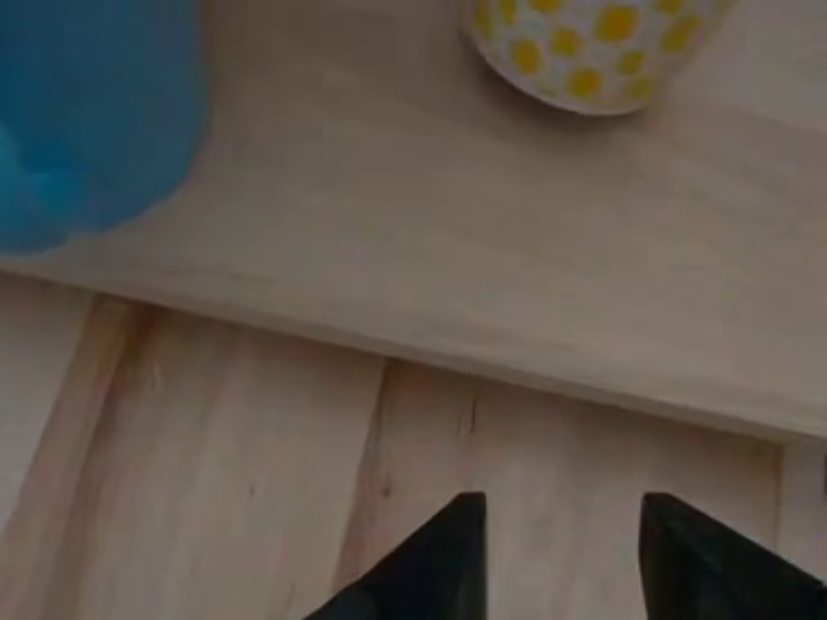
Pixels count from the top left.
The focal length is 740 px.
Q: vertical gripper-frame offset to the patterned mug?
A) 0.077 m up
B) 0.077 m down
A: A)
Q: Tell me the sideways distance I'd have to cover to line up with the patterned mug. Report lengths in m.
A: 0.009 m to the right.
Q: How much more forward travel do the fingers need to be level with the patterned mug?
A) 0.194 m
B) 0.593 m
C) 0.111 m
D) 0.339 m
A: C)
